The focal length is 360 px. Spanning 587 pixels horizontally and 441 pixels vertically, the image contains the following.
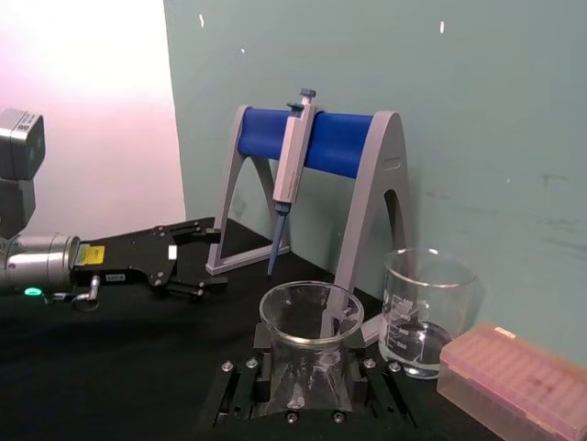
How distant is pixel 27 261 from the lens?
329mm

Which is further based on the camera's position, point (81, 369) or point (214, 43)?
point (214, 43)

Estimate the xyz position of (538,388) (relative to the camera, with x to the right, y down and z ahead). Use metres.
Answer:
(0.213, 0.144, 0.308)

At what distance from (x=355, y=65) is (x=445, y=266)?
0.290 meters

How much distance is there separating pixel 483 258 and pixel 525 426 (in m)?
0.166

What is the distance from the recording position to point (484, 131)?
37.2 cm

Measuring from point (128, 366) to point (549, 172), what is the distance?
0.474 metres

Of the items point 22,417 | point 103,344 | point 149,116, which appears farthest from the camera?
point 149,116

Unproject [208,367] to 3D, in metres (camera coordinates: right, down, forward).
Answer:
(-0.091, 0.162, 0.397)

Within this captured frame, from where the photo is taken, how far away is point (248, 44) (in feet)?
2.221

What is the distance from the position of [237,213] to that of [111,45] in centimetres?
53.0

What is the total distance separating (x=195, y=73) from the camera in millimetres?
882

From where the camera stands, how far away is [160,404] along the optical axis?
34.9cm

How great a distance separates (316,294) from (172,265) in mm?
242

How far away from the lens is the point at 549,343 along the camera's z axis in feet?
1.188

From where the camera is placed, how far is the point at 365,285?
1.834ft

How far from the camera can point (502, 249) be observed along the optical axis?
1.255 ft

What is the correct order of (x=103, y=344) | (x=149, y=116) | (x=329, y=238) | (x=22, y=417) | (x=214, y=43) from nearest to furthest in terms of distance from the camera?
(x=22, y=417) → (x=103, y=344) → (x=329, y=238) → (x=214, y=43) → (x=149, y=116)

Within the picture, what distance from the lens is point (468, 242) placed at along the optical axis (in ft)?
1.350

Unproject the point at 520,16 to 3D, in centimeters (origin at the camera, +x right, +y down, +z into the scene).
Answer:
(21.0, -18.6, 32.7)

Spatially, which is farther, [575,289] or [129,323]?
[129,323]

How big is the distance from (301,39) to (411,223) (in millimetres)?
342
